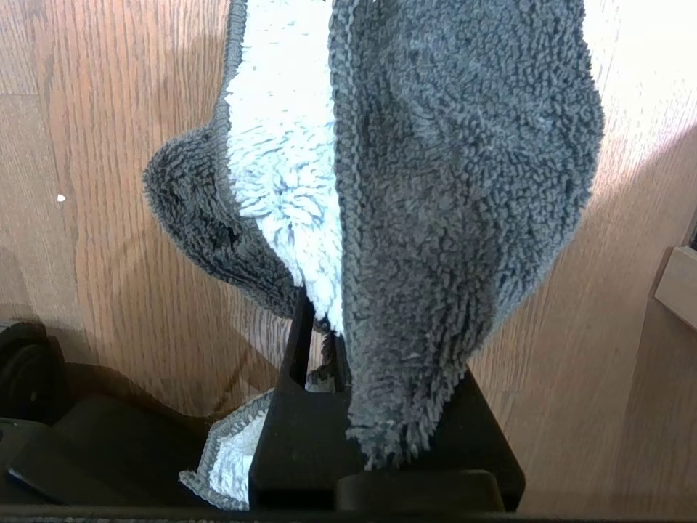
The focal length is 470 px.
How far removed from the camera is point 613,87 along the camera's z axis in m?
0.41

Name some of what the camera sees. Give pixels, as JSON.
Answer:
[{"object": "cloth", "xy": [436, 182]}]

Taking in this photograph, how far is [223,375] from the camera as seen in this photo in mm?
529

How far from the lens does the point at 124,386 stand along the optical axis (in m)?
0.53

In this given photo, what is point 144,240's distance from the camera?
462 millimetres

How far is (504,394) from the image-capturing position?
0.55 m

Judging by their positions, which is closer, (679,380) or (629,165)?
(629,165)

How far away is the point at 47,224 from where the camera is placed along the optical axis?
1.479 ft

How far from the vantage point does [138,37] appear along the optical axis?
1.279 feet

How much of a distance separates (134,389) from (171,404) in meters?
0.05

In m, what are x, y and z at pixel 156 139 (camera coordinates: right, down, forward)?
(-0.179, -0.114, 0.424)

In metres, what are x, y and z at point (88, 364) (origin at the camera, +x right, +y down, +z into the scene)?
(-0.297, 0.117, 0.517)

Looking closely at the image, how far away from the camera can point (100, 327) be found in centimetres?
49.9

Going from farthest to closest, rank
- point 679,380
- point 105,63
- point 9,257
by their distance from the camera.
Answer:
point 679,380 → point 9,257 → point 105,63

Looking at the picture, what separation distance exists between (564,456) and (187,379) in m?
0.46

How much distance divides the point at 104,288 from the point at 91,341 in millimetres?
72

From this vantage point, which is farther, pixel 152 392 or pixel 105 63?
pixel 152 392

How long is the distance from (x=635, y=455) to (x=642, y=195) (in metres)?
0.33
